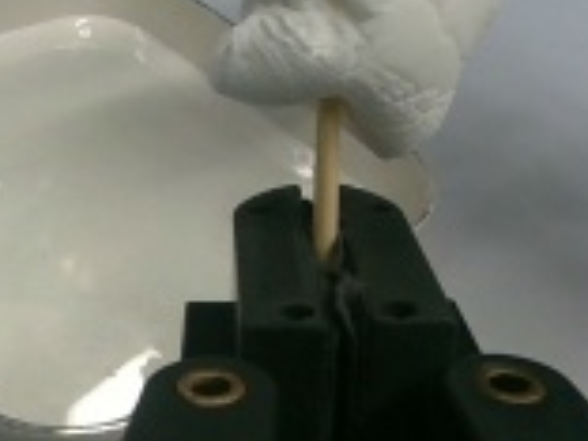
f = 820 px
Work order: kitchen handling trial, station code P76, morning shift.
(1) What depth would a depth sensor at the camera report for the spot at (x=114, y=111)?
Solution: ~246mm
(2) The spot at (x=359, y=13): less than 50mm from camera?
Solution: no
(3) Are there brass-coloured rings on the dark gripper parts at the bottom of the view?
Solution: Yes, there is a brass-coloured ring on each side.
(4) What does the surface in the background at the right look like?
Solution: It is a plain, smooth grey surface.
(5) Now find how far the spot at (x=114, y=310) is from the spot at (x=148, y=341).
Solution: ~12mm
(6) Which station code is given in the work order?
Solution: The station code is P76.
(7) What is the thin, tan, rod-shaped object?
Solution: A wooden stick
